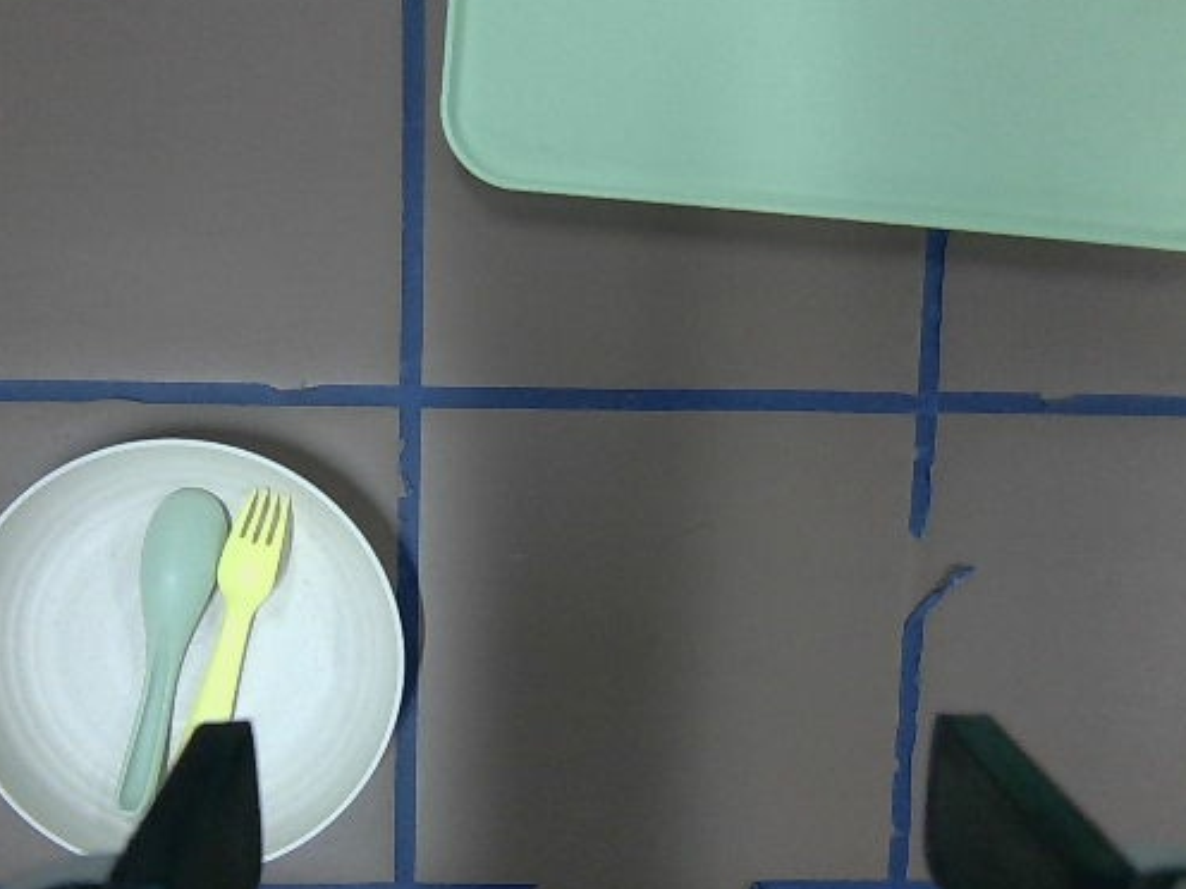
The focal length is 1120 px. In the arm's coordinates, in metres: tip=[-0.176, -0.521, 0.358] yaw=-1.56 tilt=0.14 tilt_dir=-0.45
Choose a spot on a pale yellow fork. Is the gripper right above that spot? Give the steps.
Pale yellow fork: at (259, 534)
Going straight down, the gripper lands at: (504, 501)
Gap right in the picture ≈ -0.107 m
Gap up in the picture ≈ -0.012 m
Picture right, in the arm's axes = (cos(yaw), sin(yaw)) = (cos(-1.56), sin(-1.56)) = (0.011, -1.000)
Picture up, in the arm's axes = (-sin(yaw), cos(yaw)) = (1.000, 0.011)
Move = gap right × picture right + gap up × picture up = -0.107 × (0.011, -1.000) + (-0.012) × (1.000, 0.011) = (-0.013, 0.107) m
Goal = tip + move = (-0.176, -0.521) + (-0.013, 0.107) = (-0.189, -0.414) m
Length of the move = √((-0.013)² + 0.107²) = 0.108 m
Lined up (within 0.02 m)? 0.108 ≥ 0.02, so no
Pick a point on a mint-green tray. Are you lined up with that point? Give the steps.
Mint-green tray: at (960, 68)
Going straight down, the gripper lands at: (504, 501)
Gap right in the picture ≈ 0.203 m
Gap up in the picture ≈ 0.189 m
Picture right, in the arm's axes = (cos(yaw), sin(yaw)) = (cos(-1.56), sin(-1.56)) = (0.011, -1.000)
Picture up, in the arm's axes = (-sin(yaw), cos(yaw)) = (1.000, 0.011)
Move = gap right × picture right + gap up × picture up = 0.203 × (0.011, -1.000) + 0.189 × (1.000, 0.011) = (0.191, -0.201) m
Goal = tip + move = (-0.176, -0.521) + (0.191, -0.201) = (0.015, -0.722) m
Length of the move = √(0.191² + (-0.201)²) = 0.277 m
Lined up (within 0.02 m)? 0.277 ≥ 0.02, so no
